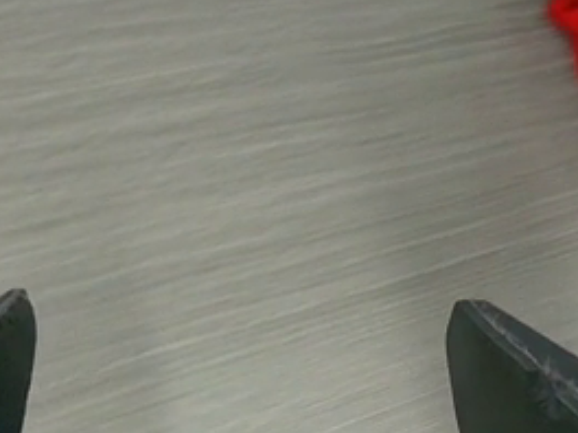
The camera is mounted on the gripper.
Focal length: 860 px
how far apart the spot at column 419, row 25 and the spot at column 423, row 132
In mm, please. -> 61 mm
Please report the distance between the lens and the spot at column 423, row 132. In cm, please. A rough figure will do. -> 43 cm
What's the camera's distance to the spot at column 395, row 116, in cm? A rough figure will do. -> 43 cm
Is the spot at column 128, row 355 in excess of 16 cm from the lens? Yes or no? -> Yes
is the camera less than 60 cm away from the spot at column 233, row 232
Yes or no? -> Yes
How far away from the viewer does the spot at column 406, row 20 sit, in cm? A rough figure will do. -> 45 cm
